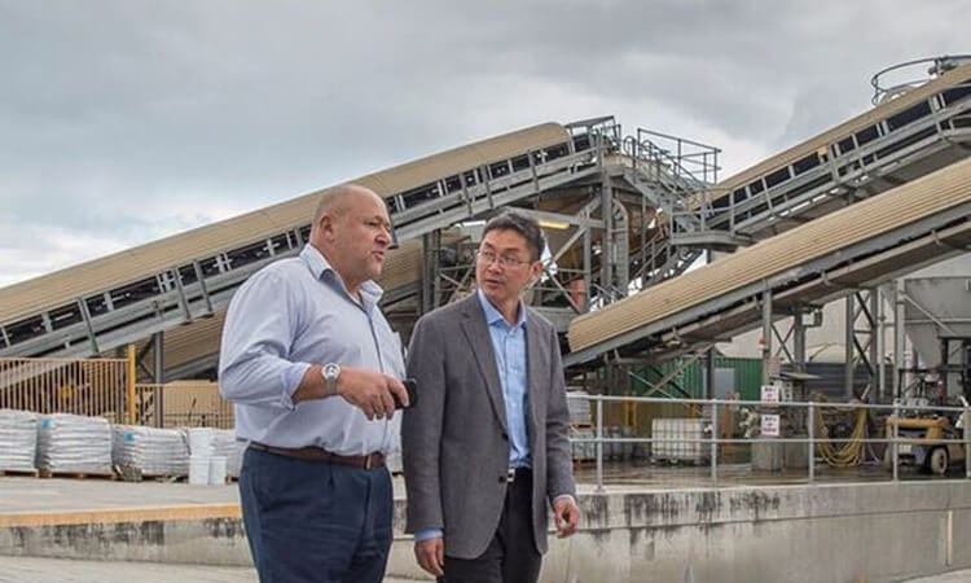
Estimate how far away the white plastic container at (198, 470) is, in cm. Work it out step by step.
Endpoints: (198, 455), (198, 485)
True span ≈ 34.0 cm
Apparent span = 485 − 455 = 30 px
Focal length ≈ 1230 px
Distance = focal length × true span / apparent span = 1230 × 34.0 / 30 = 1394.0 cm
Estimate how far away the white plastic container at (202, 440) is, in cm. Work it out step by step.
Endpoints: (200, 427), (200, 456)
True span ≈ 32.7 cm
Apparent span = 456 − 427 = 29 px
Distance = focal length × true span / apparent span = 1230 × 32.7 / 29 = 1386.9 cm
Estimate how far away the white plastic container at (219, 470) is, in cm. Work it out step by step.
Endpoints: (218, 455), (217, 485)
True span ≈ 33.6 cm
Apparent span = √((218 − 217)² + (485 − 455)²) = 30 px
Distance = focal length × true span / apparent span = 1230 × 33.6 / 30 = 1377.6 cm
